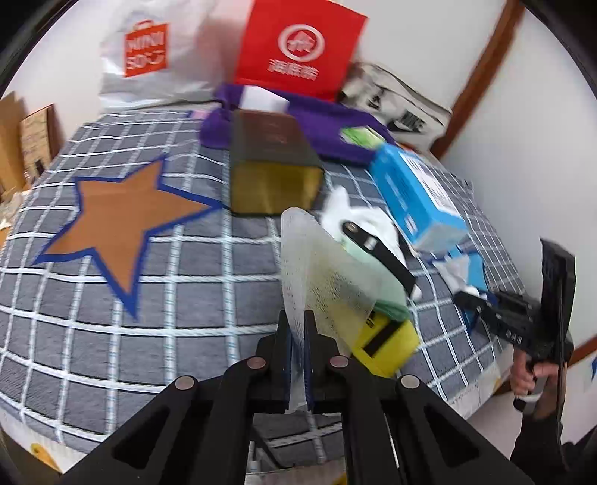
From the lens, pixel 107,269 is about 13.6 cm away.
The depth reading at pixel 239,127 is 19.1 cm.
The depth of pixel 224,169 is 23.8 cm.
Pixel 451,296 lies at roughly 23.3 cm from the camera.
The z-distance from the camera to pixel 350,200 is 27.1 cm.
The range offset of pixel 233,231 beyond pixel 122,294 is 6.1 cm.
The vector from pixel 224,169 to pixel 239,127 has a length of 6.0 cm.
